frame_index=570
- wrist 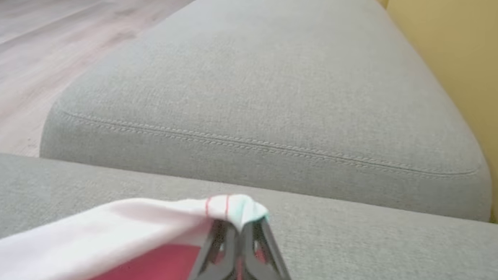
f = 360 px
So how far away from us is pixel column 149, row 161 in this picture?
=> around 0.412 m
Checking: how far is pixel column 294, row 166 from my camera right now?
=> around 0.394 m
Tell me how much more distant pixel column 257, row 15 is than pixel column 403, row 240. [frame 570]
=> around 0.525 m
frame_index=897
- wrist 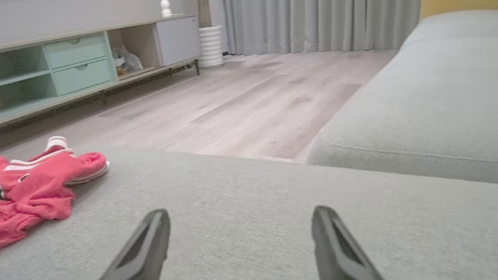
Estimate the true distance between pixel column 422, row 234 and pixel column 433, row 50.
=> around 1.022 m
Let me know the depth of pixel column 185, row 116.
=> around 2.068 m
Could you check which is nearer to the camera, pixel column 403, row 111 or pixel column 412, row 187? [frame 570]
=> pixel column 412, row 187
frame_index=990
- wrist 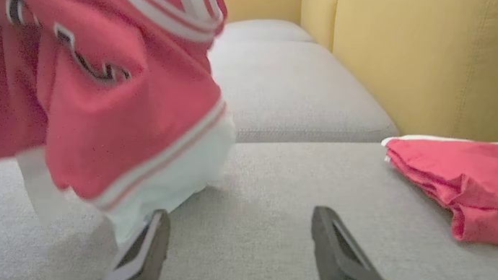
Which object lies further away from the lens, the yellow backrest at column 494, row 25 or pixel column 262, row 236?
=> the yellow backrest at column 494, row 25
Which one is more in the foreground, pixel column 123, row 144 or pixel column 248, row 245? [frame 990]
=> pixel column 123, row 144
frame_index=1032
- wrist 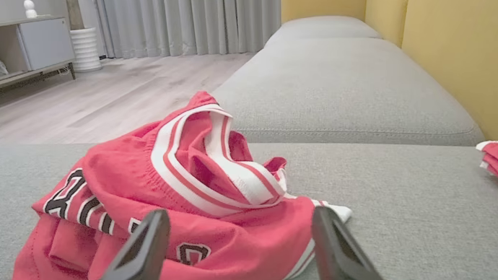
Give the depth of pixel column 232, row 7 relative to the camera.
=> around 3.621 m
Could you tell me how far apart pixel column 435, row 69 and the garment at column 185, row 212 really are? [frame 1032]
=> around 1.026 m
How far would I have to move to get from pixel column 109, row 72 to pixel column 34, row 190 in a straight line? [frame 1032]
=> around 3.041 m
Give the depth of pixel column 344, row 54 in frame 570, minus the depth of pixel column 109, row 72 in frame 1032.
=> -2.568 m
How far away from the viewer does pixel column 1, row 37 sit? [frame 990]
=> around 0.221 m
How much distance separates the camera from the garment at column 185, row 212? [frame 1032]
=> around 0.204 m
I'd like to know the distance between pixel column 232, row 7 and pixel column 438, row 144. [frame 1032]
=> around 3.308 m
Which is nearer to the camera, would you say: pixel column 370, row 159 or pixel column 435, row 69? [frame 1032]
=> pixel column 370, row 159
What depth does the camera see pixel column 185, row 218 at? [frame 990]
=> around 0.293 m
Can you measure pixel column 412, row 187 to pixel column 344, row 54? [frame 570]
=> around 0.277 m
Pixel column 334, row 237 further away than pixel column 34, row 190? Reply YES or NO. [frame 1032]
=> NO
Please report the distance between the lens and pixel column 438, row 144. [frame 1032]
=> around 0.602 m
